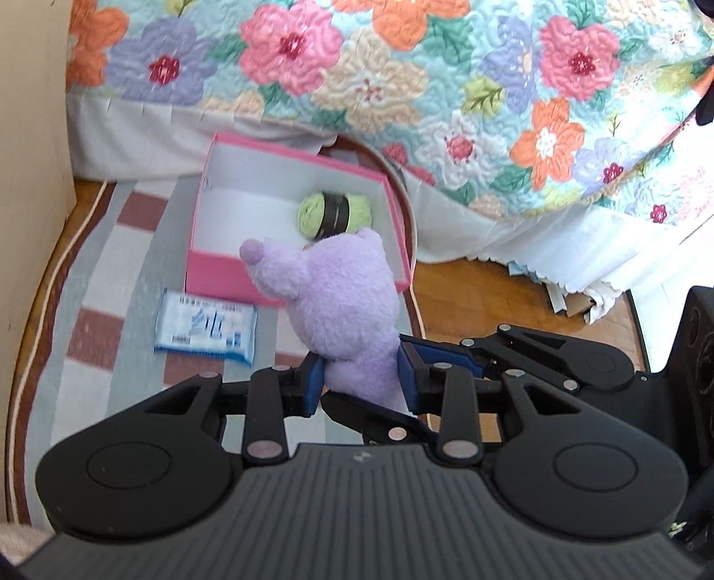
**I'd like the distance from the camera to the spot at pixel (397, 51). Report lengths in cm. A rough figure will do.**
roughly 35 cm

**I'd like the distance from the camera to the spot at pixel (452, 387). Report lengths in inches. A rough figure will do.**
roughly 3 in

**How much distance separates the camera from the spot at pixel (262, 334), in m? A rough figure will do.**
roughly 0.41 m

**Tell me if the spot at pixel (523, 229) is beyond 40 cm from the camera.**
yes

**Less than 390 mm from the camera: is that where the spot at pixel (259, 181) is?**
no

